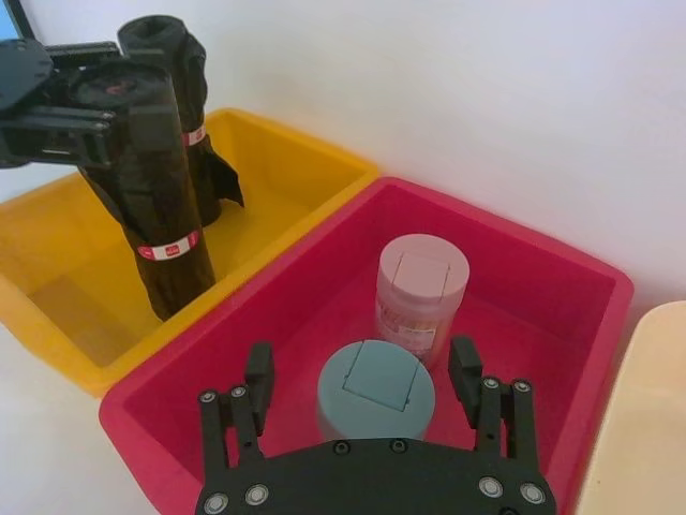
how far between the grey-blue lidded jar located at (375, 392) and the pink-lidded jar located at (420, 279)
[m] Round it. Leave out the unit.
0.07
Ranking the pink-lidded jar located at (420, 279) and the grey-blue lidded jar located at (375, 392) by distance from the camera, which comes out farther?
pink-lidded jar
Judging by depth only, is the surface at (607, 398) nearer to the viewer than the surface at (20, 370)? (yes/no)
Yes.
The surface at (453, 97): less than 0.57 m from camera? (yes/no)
Yes.
